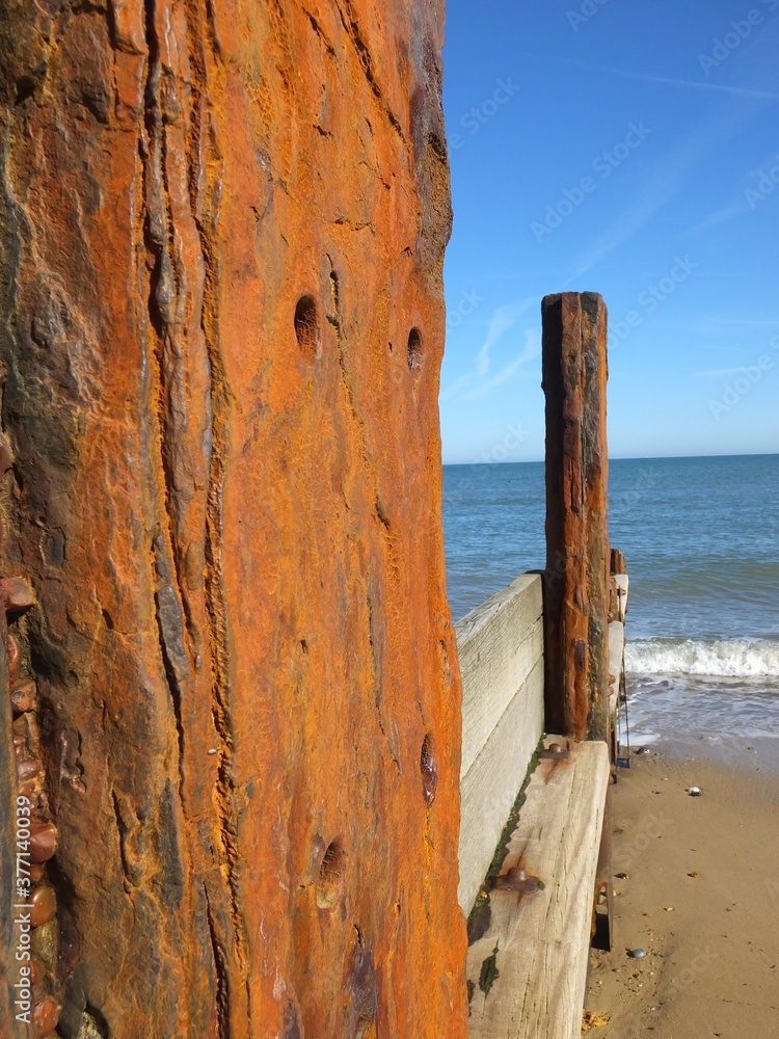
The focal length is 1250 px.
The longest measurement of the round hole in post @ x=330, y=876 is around 4cm.
